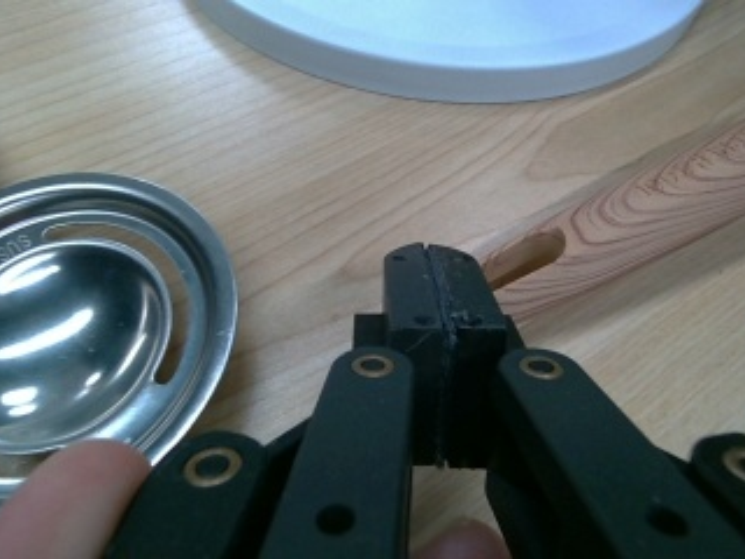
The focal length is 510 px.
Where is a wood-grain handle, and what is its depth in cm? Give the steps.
Pixel: (660, 208)
Opposite edges: (669, 159), (703, 233)
Span in pixels = sqrt((703 - 669)^2 + (233 - 159)^2) = 81 px
Real span ≈ 1.8 cm
Distance = focal length * real span / span in pixels = 510 * 1.8 / 81 = 11.3 cm
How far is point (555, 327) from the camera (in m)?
0.116
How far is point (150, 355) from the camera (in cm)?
9.8
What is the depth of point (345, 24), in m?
0.147
